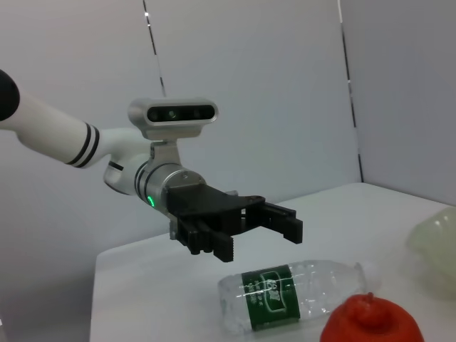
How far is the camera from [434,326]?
0.43 m

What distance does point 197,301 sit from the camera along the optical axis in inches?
22.75

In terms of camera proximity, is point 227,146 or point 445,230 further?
point 227,146

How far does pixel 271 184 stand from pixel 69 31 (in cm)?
50.4

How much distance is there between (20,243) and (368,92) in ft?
2.46

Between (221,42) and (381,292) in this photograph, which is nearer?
(381,292)

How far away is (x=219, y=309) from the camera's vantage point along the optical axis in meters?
0.55

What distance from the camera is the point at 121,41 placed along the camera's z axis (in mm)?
819

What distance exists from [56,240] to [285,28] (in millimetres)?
627

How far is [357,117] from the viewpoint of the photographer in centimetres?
95.9

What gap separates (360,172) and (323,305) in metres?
0.56

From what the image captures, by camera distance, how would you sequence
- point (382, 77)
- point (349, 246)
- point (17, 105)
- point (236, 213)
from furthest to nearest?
1. point (382, 77)
2. point (349, 246)
3. point (17, 105)
4. point (236, 213)

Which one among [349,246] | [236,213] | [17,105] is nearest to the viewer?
[236,213]

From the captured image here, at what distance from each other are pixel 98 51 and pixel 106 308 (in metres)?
0.47

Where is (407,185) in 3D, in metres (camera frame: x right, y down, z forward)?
(0.340, 0.026, 0.848)

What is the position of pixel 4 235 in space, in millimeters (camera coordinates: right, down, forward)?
(-431, 120, 822)

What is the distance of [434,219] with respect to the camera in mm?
559

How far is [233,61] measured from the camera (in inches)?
34.68

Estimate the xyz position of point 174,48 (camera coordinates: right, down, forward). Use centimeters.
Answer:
(-11.3, -24.3, 84.6)

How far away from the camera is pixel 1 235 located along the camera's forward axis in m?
0.82

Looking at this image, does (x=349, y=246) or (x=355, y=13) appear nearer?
(x=349, y=246)

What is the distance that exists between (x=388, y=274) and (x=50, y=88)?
0.65 m

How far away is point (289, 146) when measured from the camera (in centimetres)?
95.0
